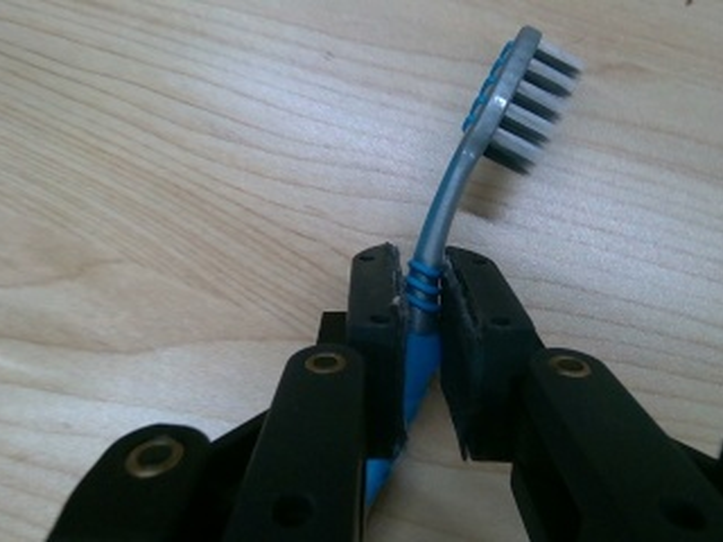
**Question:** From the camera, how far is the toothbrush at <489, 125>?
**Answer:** About 9.4 centimetres.

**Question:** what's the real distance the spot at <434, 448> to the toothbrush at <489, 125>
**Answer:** About 7.4 centimetres.

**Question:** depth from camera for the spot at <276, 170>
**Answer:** About 12.9 centimetres.

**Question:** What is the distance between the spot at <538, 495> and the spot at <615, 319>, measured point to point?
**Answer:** About 6.2 centimetres.

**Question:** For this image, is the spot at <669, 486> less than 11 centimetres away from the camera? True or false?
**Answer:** True.

